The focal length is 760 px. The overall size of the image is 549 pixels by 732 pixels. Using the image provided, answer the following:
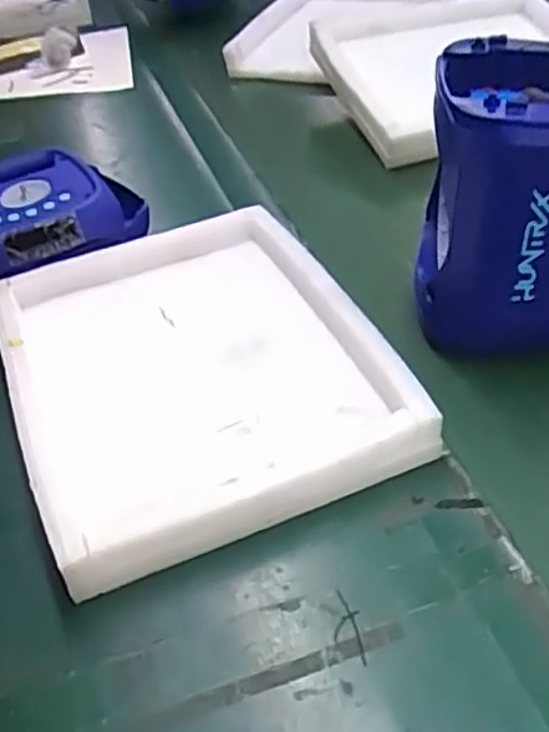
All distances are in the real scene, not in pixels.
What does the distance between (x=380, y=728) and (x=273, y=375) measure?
0.285 metres

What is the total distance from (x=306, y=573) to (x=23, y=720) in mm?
194

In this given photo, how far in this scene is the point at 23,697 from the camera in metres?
0.456

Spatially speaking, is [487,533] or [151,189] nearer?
[487,533]

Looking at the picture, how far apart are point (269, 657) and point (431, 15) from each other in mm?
1056

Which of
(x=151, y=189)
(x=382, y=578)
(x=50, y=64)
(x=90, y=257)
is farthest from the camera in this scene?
(x=50, y=64)

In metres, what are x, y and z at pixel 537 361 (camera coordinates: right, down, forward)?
(0.237, -0.004, 0.679)

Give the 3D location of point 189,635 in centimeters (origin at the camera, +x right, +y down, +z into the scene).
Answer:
(-5.4, 17.2, 48.2)

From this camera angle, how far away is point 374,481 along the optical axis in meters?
0.553

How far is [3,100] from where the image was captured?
1.190m

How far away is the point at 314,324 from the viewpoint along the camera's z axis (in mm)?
652

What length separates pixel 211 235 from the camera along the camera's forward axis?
77.3cm

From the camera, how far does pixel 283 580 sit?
50.4 cm

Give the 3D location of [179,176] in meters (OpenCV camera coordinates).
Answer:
(-0.123, -0.248, 0.999)

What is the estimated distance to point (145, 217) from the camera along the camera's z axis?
819mm

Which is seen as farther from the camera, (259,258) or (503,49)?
(259,258)

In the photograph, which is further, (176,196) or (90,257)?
(176,196)

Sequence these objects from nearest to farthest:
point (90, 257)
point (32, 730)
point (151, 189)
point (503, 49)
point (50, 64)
1. point (32, 730)
2. point (503, 49)
3. point (90, 257)
4. point (151, 189)
5. point (50, 64)

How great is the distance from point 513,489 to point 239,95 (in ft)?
2.512

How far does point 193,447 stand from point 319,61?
2.484ft

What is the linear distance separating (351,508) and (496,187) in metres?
0.254

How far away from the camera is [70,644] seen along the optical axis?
48.4 centimetres

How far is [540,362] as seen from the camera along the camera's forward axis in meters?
0.679
